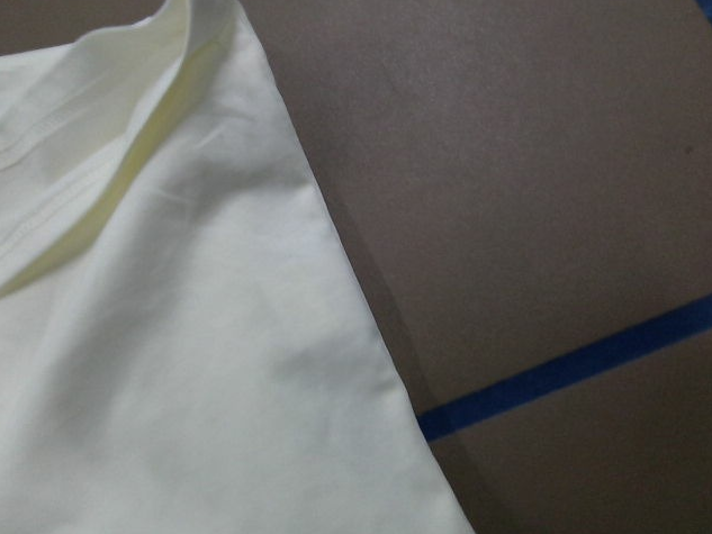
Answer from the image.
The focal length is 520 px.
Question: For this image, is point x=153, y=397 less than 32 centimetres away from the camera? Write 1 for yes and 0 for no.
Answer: 1

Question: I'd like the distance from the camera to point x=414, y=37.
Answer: Around 20.3 centimetres.

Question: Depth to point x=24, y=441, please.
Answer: Around 20.3 centimetres.

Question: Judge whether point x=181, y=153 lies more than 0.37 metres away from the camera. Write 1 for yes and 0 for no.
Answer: 0

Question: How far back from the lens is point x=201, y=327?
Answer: Around 19.3 centimetres.

